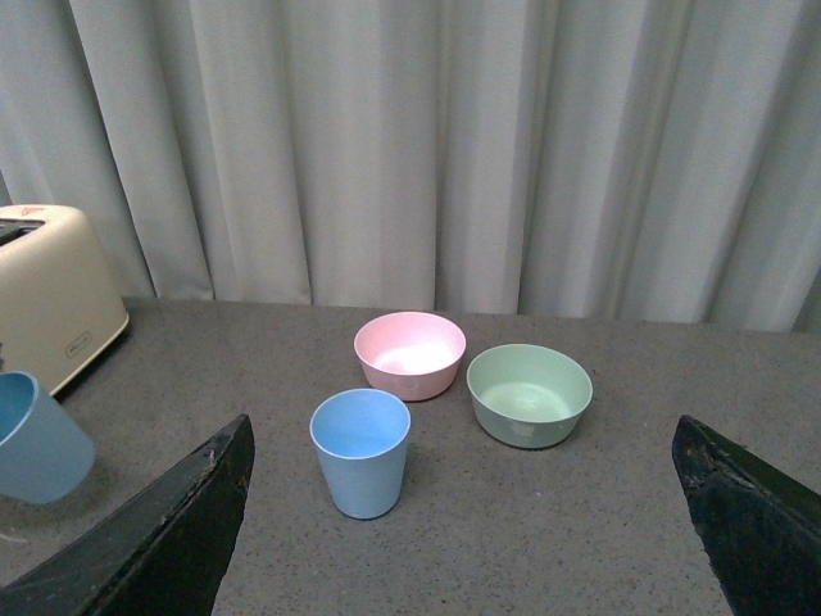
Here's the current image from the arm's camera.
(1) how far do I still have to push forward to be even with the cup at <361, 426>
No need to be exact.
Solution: 25cm.
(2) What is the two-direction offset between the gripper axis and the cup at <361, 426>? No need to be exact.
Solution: Left by 5cm; down by 23cm.
